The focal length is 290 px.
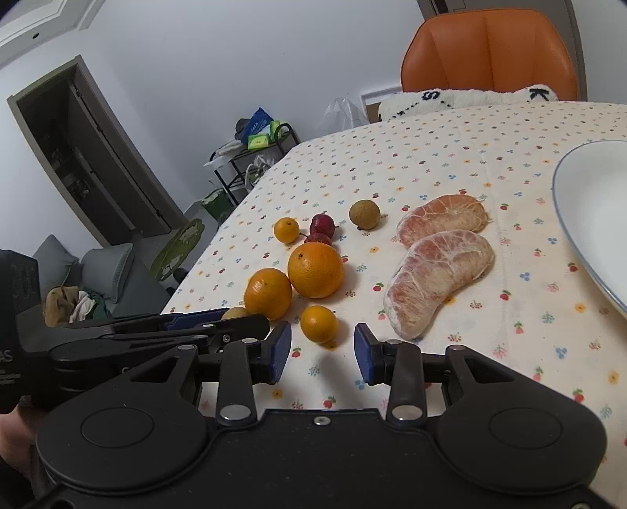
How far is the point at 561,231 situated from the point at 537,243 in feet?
0.083

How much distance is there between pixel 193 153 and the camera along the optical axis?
7.153ft

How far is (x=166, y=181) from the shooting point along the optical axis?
7.779 feet

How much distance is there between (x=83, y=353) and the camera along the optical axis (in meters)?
0.103

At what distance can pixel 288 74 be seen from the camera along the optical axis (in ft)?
4.975

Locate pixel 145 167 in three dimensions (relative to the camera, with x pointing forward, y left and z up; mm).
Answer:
(2187, 1583, 817)

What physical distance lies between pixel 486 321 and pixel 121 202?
3.426 m

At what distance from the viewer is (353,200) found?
0.299m

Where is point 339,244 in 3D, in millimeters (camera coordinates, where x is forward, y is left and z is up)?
(257, -15, 13)

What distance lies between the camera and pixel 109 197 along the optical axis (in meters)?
2.739

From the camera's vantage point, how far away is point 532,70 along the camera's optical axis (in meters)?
0.433

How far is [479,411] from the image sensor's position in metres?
0.052

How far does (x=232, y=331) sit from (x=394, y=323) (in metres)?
0.097

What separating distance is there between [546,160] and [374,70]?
149.2cm

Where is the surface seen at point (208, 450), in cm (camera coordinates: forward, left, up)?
(4.4, 2.2, -3.6)

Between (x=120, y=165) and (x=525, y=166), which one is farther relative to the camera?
(x=120, y=165)

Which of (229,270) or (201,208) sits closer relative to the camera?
(229,270)

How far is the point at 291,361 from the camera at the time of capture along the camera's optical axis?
188mm

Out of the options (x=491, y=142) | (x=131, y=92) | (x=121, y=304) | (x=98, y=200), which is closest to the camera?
(x=491, y=142)

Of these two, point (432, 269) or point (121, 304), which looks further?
point (121, 304)

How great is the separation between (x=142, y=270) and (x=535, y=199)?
162.7 cm

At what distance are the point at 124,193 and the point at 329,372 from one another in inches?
124.36

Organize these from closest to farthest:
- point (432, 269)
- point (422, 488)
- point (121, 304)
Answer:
point (422, 488)
point (432, 269)
point (121, 304)
